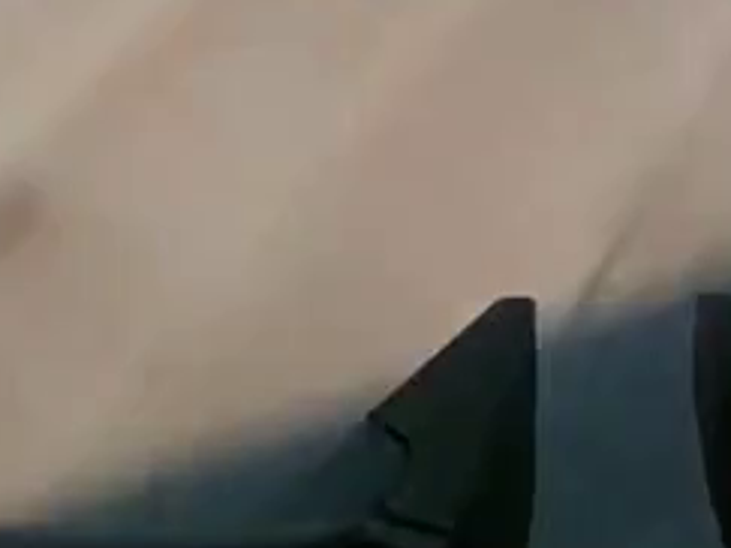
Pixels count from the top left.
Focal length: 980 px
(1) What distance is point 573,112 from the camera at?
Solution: roughly 169mm
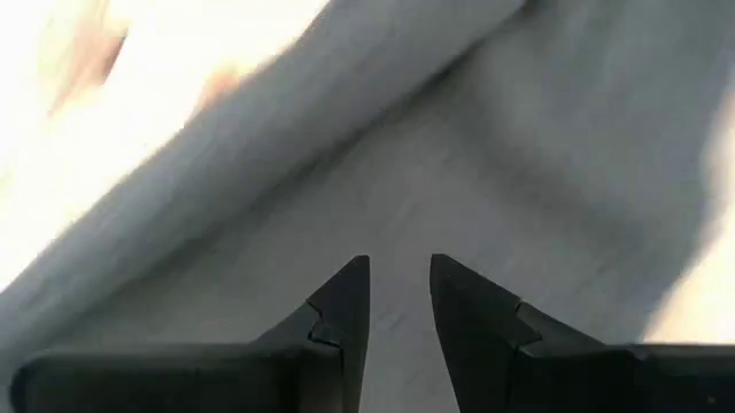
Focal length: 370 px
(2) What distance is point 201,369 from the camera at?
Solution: roughly 33mm
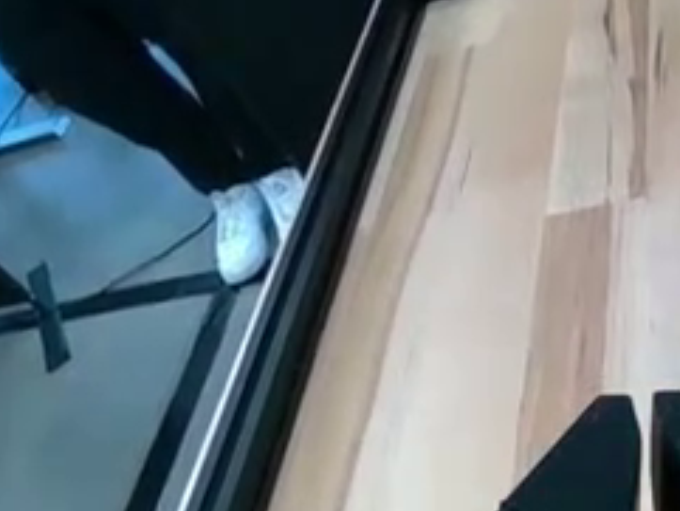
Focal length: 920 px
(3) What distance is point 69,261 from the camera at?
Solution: roughly 2536mm
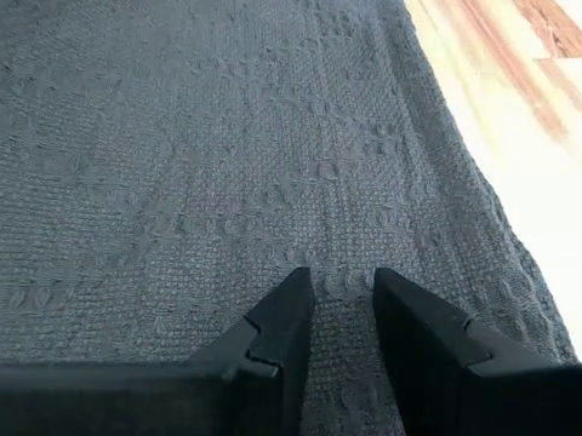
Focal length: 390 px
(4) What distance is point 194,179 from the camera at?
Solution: roughly 134mm
